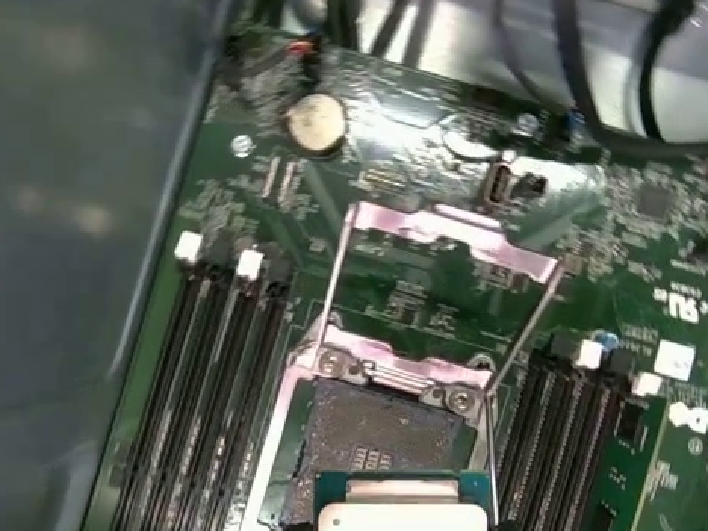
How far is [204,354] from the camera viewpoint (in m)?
0.207

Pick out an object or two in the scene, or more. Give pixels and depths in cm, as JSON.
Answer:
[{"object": "open socket", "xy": [372, 447], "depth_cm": 20.5}]

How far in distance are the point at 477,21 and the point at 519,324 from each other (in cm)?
11.8

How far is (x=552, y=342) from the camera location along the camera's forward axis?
7.53 inches

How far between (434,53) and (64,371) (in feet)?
0.562

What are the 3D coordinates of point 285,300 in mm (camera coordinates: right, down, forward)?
(-24, 12, 207)

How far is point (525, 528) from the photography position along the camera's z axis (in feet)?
0.664

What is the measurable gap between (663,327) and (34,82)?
0.205 m

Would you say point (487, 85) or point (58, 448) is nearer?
point (58, 448)

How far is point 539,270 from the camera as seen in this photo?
0.166 meters

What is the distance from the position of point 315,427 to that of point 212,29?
0.461 ft

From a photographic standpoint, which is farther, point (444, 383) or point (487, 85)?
point (487, 85)

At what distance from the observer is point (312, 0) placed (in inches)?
9.28

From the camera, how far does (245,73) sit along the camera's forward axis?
0.217 metres

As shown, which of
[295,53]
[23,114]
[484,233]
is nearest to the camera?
[23,114]

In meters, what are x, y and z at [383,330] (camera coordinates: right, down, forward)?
(0.010, 0.023, 0.211)

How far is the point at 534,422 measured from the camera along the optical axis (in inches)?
8.08

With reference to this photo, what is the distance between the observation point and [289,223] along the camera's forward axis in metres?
0.214
